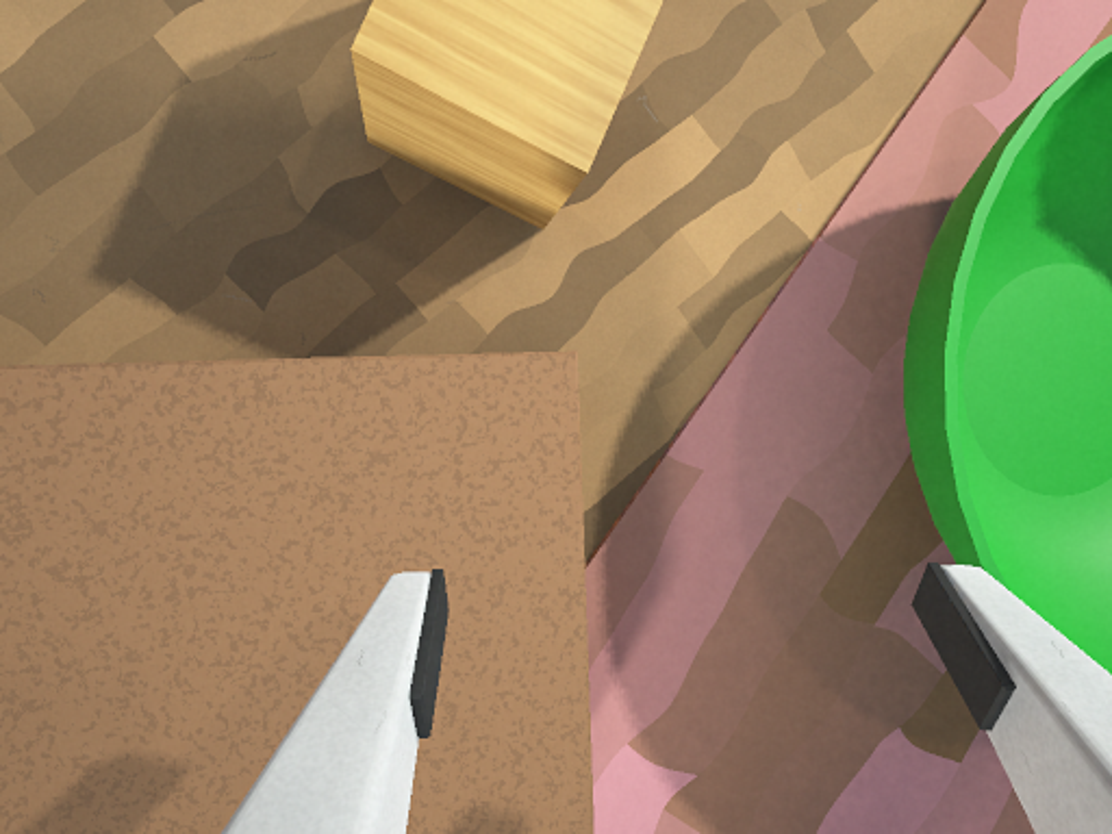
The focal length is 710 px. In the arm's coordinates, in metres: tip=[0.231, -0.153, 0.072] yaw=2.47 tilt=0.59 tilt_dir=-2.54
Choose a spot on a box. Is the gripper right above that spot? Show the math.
Box: at (263, 565)
Where the gripper would land: (569, 505)
Offset right in the image ≈ -0.072 m
Offset up in the image ≈ -0.003 m
Image right, in the arm's axes = (cos(yaw), sin(yaw)) = (cos(2.47), sin(2.47)) = (-0.783, 0.622)
Image up, in the arm's axes = (-sin(yaw), cos(yaw)) = (-0.622, -0.783)
Move = offset right * image right + offset up * image up = -0.072 * (-0.783, 0.622) + (-0.003) * (-0.622, -0.783) = (0.058, -0.042) m
Goal = tip + move = (0.231, -0.153) + (0.058, -0.042) = (0.289, -0.195) m
Length of the move = sqrt(0.058^2 + (-0.042)^2) = 0.072 m
Lined up (within 0.02 m)? 0.072 >= 0.02, so no
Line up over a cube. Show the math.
Cube: at (498, 90)
Where the gripper would land: (569, 505)
Offset right in the image ≈ -0.023 m
Offset up in the image ≈ 0.090 m
Image right, in the arm's axes = (cos(yaw), sin(yaw)) = (cos(2.47), sin(2.47)) = (-0.783, 0.622)
Image up, in the arm's axes = (-sin(yaw), cos(yaw)) = (-0.622, -0.783)
Move = offset right * image right + offset up * image up = -0.023 * (-0.783, 0.622) + 0.090 * (-0.622, -0.783) = (-0.038, -0.085) m
Goal = tip + move = (0.231, -0.153) + (-0.038, -0.085) = (0.193, -0.238) m
Length of the move = sqrt((-0.038)^2 + (-0.085)^2) = 0.093 m
Already lined up (within 0.02 m)? 0.093 >= 0.02, so no
